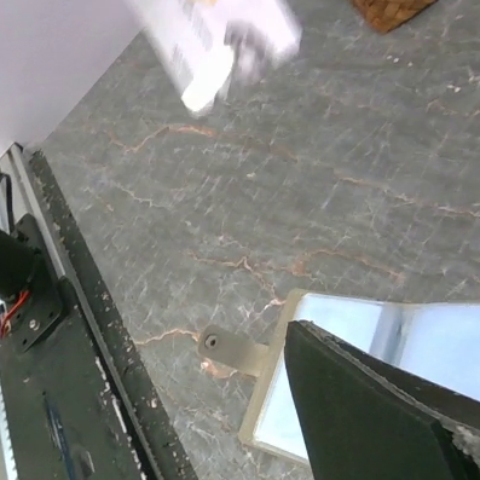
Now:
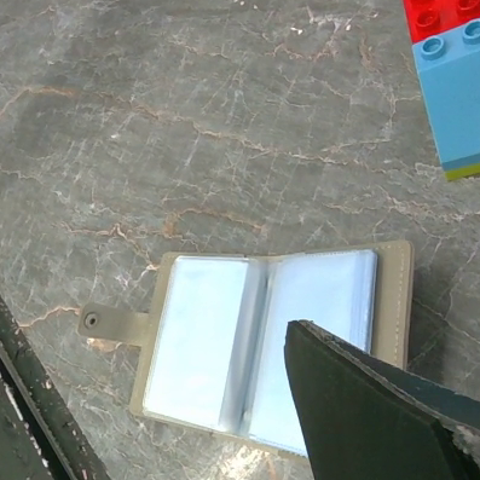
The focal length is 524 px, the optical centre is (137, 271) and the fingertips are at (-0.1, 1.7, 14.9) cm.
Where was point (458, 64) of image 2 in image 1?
out of view
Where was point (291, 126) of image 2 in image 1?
[440, 179]
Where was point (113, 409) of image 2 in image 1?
[220, 434]
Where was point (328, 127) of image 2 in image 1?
out of view
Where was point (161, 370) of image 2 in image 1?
[276, 402]
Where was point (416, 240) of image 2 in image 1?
out of view
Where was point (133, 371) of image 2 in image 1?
[246, 400]
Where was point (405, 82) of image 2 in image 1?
out of view
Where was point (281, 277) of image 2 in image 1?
[418, 324]
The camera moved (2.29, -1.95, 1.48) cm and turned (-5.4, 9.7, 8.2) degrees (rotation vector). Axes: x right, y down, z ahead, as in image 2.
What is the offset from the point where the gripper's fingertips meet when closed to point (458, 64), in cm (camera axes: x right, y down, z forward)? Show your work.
Same point in image 1: out of view, so can't triangulate
Depth by eye ≈ 22.0 cm
Right of the camera ≈ 13.7 cm
Down from the camera ≈ -8.8 cm
Offset = (right, down, depth) − fingertips = (13.7, -8.8, 22.0) − (-0.1, 1.7, 14.9) = (13.8, -10.5, 7.1) cm
Is that point where the fingertips would close? no
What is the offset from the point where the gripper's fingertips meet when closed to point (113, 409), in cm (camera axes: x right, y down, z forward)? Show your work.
Same point in image 1: (220, 434)
Lens distortion: small
Without the rotation = (220, 434) rotated by (5.4, -9.7, -8.2) degrees = (148, 373)
Shift in y = 373 − 409 = -36 px
Pixels from centre = 373 − 271 = 102 px
Depth = (focal length × move down − pixels from centre × move ahead) / shift = (524 × (-1.95) − 102 × 1.48) / (-36) = (-1021.8 − 150.96) / (-36) = -1172.76 / (-36) = 32.6 cm
Right of the camera = (x − centre x) × depth / focal length = (113 − 137) × 32.6 / 524 = -1.5 cm
Down from the camera = (y − centre y) × depth / focal length = (409 − 271) × 32.6 / 524 = 8.6 cm
Offset = (right, down, depth) − fingertips = (-1.5, 8.6, 32.6) − (-0.1, 1.7, 14.9) = (-1.4, 6.9, 17.7) cm
Is that point where the fingertips would close? no
